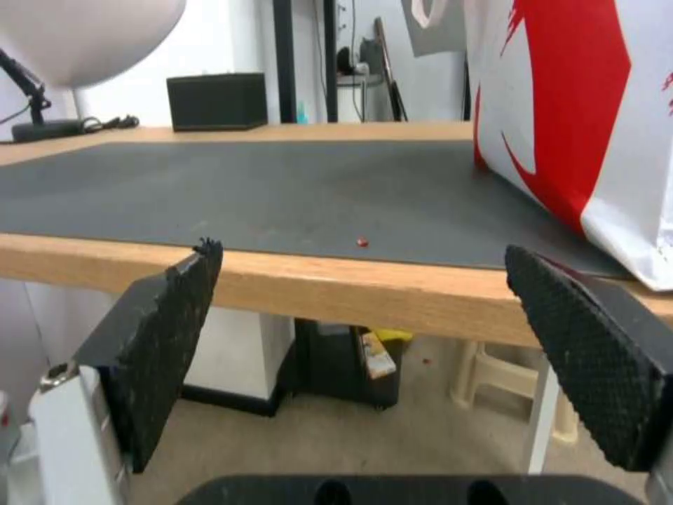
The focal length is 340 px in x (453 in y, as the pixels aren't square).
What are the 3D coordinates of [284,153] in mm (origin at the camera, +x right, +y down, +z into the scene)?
(-87, -118, 547)

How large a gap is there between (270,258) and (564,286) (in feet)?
0.620

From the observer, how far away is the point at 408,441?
3.683 ft

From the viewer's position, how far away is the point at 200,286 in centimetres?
10.8

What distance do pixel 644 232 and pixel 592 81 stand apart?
66 millimetres

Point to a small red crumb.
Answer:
(361, 241)

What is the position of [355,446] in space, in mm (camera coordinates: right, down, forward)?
(51, 473, 1108)

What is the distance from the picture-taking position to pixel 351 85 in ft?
6.337

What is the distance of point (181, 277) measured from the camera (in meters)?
0.098

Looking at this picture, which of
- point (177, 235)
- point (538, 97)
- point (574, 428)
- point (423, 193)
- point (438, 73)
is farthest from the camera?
point (438, 73)

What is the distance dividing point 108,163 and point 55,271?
321mm

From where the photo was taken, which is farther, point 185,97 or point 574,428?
point 574,428

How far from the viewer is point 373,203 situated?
327 mm

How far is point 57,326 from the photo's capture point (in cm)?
132.3

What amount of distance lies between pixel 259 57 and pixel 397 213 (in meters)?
0.885

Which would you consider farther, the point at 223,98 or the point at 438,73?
the point at 438,73

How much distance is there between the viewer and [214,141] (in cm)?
67.3

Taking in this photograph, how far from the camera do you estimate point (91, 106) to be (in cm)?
103.2
